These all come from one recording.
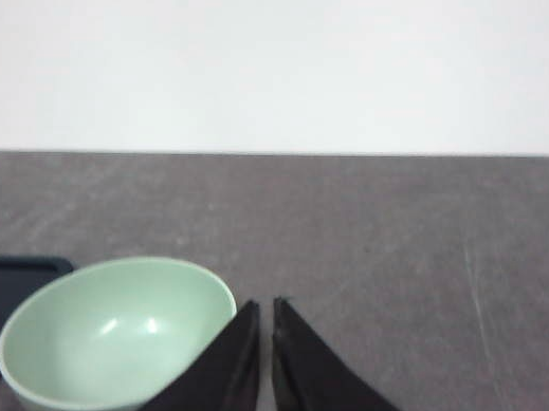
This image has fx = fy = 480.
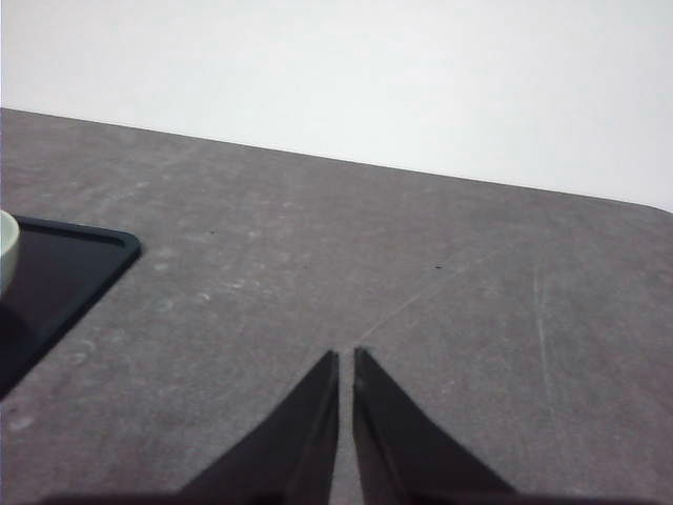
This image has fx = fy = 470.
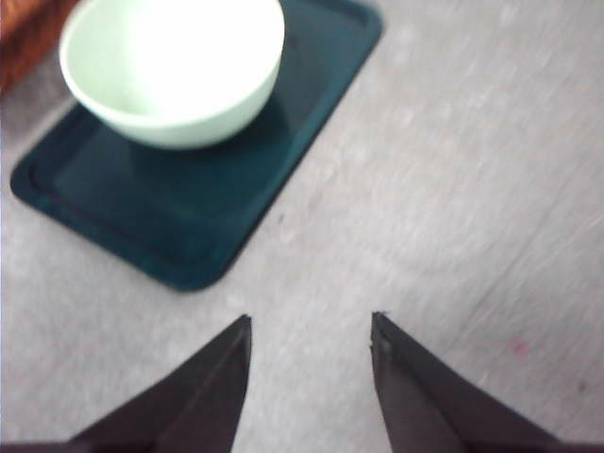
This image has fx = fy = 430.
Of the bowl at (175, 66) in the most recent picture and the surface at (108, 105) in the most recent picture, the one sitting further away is the bowl at (175, 66) in the most recent picture.
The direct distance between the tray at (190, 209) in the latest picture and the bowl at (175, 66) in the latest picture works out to 111 mm.
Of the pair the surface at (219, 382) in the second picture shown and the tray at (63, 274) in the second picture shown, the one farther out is the tray at (63, 274) in the second picture shown.
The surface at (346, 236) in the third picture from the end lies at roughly 499 mm from the camera.
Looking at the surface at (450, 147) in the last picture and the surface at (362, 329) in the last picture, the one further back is the surface at (450, 147) in the last picture.
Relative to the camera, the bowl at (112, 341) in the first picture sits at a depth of 347 mm.
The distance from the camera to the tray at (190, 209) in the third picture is 275 mm.
